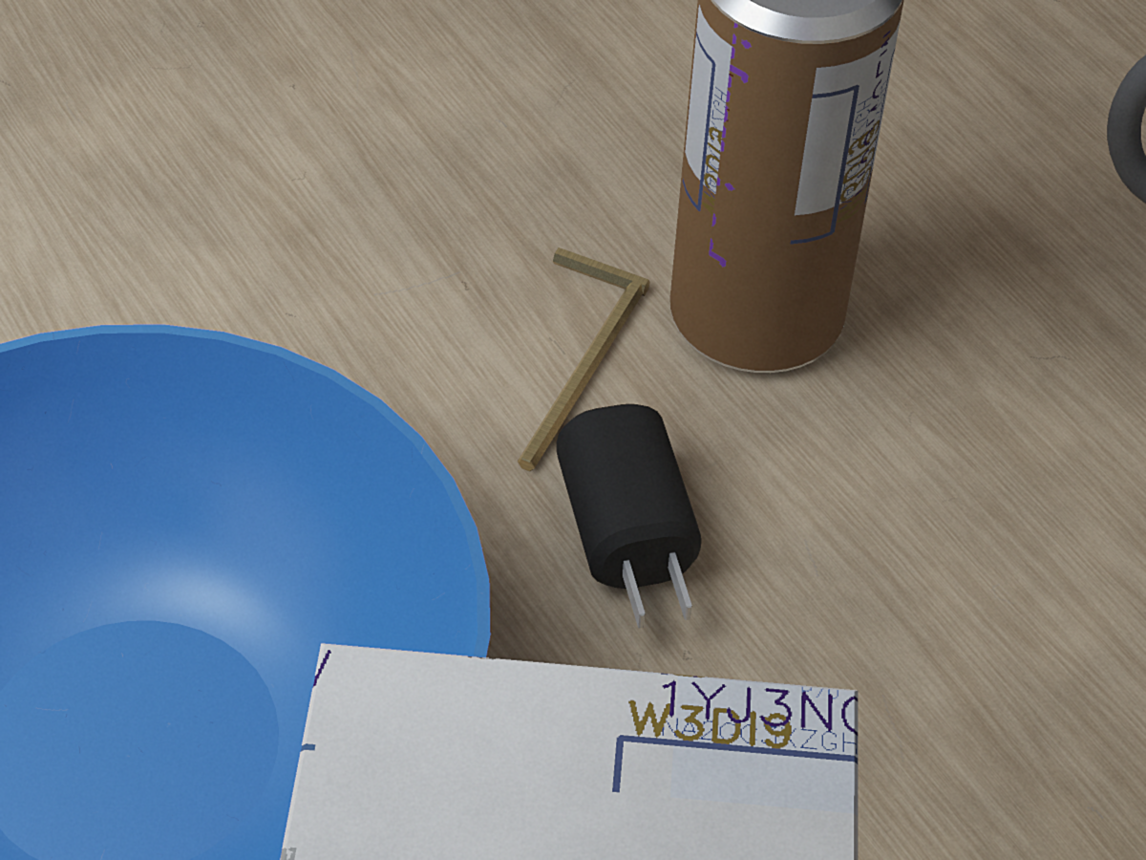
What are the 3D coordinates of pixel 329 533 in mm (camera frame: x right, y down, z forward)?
(-64, 27, 580)

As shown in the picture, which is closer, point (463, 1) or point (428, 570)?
point (428, 570)

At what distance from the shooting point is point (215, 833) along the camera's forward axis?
0.546 metres

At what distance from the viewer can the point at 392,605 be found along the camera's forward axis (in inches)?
22.21

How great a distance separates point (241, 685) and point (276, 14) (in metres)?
0.274

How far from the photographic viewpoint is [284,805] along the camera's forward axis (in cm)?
55.0

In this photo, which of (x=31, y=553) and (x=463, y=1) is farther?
(x=463, y=1)

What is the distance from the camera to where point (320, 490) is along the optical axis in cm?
58.0

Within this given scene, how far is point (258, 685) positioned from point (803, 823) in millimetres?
234

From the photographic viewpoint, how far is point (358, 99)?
72.6 cm

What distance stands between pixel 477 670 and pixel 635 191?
13.18 inches

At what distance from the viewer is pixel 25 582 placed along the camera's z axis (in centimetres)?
58.5

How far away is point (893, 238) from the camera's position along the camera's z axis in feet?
2.272

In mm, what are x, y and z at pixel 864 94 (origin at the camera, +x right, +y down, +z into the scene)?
(76, -87, 574)

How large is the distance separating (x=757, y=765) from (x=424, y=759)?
0.057 m

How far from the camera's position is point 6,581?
0.583m

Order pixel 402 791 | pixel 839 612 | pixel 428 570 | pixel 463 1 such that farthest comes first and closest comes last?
pixel 463 1, pixel 839 612, pixel 428 570, pixel 402 791

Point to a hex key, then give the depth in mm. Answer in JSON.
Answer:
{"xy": [594, 351], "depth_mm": 652}
